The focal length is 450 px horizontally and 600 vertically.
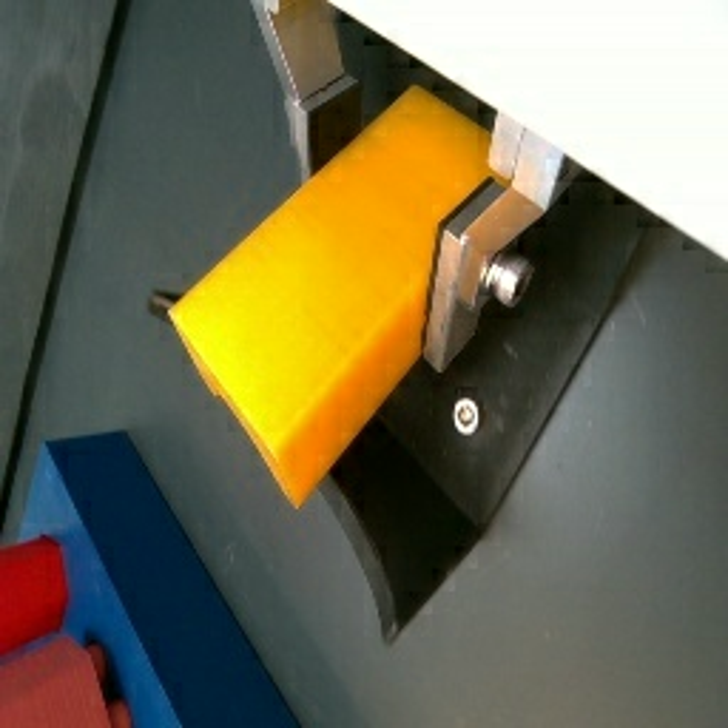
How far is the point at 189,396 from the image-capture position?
0.26 m

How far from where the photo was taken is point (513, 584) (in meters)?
0.17

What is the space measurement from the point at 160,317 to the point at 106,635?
141 mm

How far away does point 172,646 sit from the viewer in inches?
8.40

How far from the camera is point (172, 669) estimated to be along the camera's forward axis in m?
0.21

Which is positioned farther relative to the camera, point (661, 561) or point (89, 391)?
point (89, 391)

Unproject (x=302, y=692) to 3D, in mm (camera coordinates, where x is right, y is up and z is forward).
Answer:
(-26, -121, 219)

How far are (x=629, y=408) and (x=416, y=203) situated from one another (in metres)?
0.09

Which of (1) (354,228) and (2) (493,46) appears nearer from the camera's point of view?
(2) (493,46)

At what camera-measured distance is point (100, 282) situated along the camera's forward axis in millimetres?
315

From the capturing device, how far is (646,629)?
0.14 m

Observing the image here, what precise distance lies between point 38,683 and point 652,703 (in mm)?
242

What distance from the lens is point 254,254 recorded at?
135 mm

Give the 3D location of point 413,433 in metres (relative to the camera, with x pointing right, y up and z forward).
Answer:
(0.023, -0.020, 0.179)

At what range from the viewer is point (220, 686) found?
21.3cm

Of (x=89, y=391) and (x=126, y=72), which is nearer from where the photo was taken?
(x=126, y=72)

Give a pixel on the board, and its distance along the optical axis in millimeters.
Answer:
[115, 584], 220 millimeters

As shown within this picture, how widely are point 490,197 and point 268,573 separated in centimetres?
18.0
